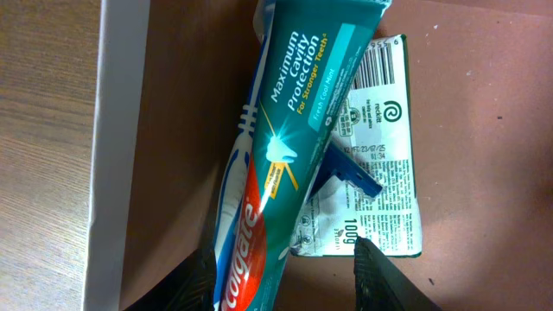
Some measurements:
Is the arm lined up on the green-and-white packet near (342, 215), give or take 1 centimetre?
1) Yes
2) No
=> 2
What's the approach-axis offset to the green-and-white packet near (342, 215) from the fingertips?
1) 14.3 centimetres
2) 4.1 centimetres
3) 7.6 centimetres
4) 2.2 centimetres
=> 4
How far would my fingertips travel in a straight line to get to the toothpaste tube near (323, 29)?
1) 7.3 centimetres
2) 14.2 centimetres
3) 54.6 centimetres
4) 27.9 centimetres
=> 1
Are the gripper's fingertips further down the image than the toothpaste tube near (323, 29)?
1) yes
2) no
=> 1
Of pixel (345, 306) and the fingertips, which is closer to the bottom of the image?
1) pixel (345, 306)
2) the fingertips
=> 1
